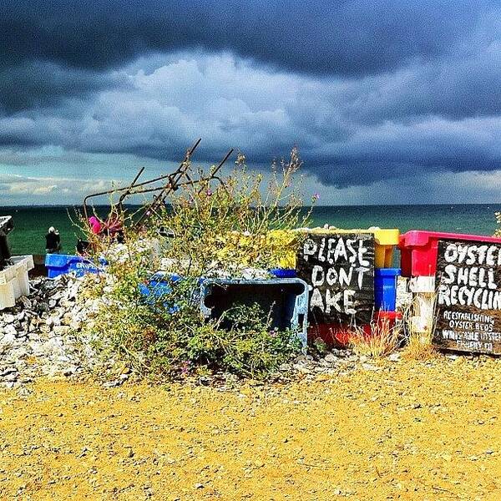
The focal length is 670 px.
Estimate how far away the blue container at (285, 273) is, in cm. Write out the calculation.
Opposite edges: (270, 272), (296, 273)
Real size ≈ 32.8 cm
Size in pixels = √((296 − 270)² + (273 − 272)²) = 26 px
Distance = focal length × real size / size in pixels = 670 × 32.8 / 26 = 845.2 cm
